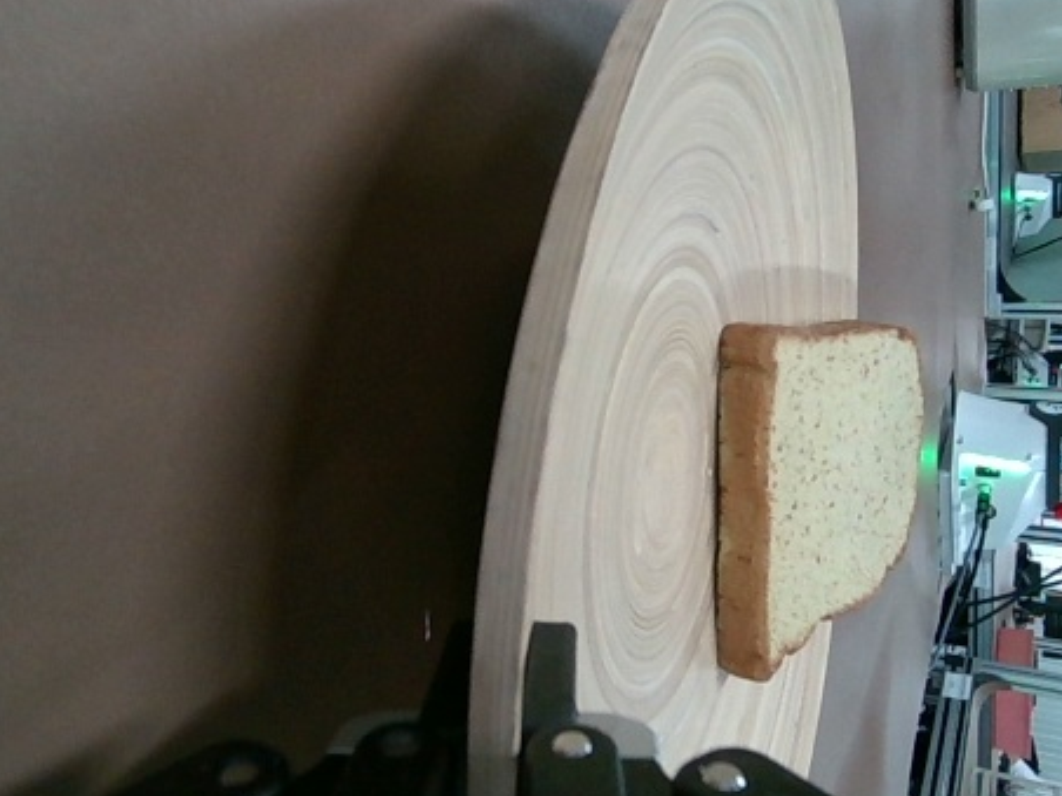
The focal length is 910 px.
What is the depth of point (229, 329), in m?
0.139
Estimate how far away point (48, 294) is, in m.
0.114
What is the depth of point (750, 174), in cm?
27.5
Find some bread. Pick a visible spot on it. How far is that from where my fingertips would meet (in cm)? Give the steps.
Where the fingertips would meet: pixel (509, 675), depth ~ 16.4 cm
Bread: pixel (818, 402), depth ~ 30.3 cm
Ahead = object depth - fingertip depth = 30.3 - 16.4 = 13.9 cm
Right of the fingertips ~ 9.4 cm
Down from the fingertips ~ -3.9 cm
Distance = sqrt(ahead**2 + right**2 + down**2) = sqrt(13.9**2 + 9.4**2 + (-3.9)**2) = 17.2 cm
